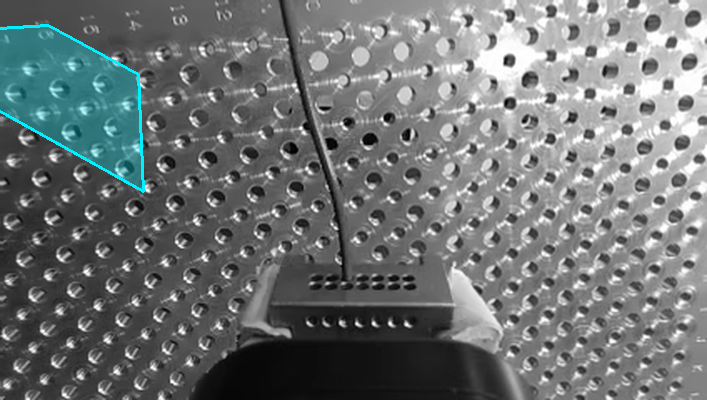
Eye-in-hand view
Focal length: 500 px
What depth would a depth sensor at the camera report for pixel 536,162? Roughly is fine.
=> Roughly 26 cm from the viewpoint.
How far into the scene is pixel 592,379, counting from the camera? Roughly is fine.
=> Close to 30 cm.
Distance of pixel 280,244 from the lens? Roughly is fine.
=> Roughly 26 cm from the viewpoint.
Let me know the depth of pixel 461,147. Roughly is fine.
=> Roughly 25 cm.
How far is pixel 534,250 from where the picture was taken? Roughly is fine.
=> 27 cm.
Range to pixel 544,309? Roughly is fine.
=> The depth is 28 cm.
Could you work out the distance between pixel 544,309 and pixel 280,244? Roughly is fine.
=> Somewhere around 15 cm.
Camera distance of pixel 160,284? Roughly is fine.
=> Approximately 27 cm.
